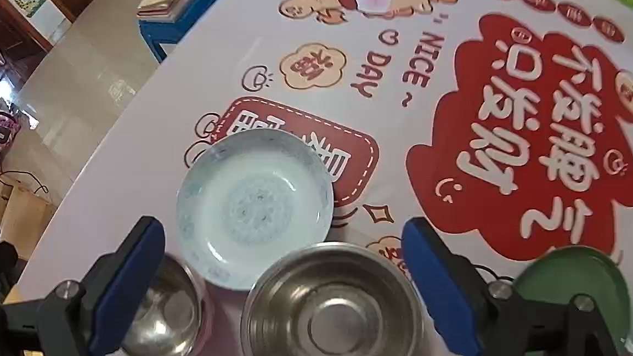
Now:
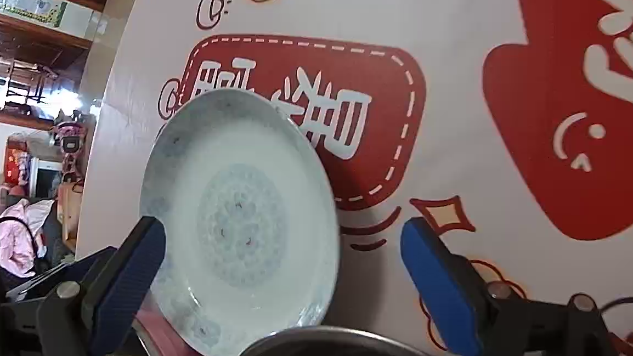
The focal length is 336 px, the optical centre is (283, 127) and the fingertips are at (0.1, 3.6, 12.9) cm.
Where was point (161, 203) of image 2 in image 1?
[197, 188]
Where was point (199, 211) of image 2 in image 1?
[228, 197]
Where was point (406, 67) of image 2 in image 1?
[371, 144]
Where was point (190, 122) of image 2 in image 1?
[239, 143]
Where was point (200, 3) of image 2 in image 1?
[246, 72]
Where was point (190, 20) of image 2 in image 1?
[235, 80]
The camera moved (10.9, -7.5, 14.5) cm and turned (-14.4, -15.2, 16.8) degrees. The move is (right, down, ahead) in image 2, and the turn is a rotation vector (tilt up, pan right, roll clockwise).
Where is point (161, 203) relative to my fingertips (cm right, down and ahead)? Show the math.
Same point in image 1: (197, 188)
Lens distortion: small
Without the rotation = (197, 188) rotated by (14.4, 15.2, -16.8) degrees = (296, 112)
Parallax in x = 296 − 161 = 135 px
Pixels from centre = 296 − 283 = 13 px
Depth = (focal length × move right − pixels from centre × move ahead) / parallax = (336 × 10.9 − 13 × 14.5) / 135 = (3662.4 − 188.5) / 135 = 3473.9 / 135 = 25.7 cm
Right of the camera ≈ -9.9 cm
Down from the camera ≈ 6.2 cm
From the fingertips = (right, down, depth) − fingertips = (-9.9, 6.2, 25.7) − (0.1, 3.6, 12.9) = (-10.0, 2.6, 12.8) cm
Between the fingers? no
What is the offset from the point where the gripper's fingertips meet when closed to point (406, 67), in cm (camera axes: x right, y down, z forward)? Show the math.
Same point in image 1: (371, 144)
Lens distortion: small
Without the rotation = (371, 144) rotated by (14.4, 15.2, -16.8) degrees = (468, 11)
Parallax in x = 468 − 406 = 62 px
Pixels from centre = 468 − 283 = 185 px
Depth = (focal length × move right − pixels from centre × move ahead) / parallax = (336 × 10.9 − 185 × 14.5) / 62 = (3662.4 − 2682.5) / 62 = 979.9 / 62 = 15.8 cm
Right of the camera ≈ 6.1 cm
Down from the camera ≈ -3.0 cm
From the fingertips = (right, down, depth) − fingertips = (6.1, -3.0, 15.8) − (0.1, 3.6, 12.9) = (6.0, -6.6, 2.9) cm
Between the fingers? no
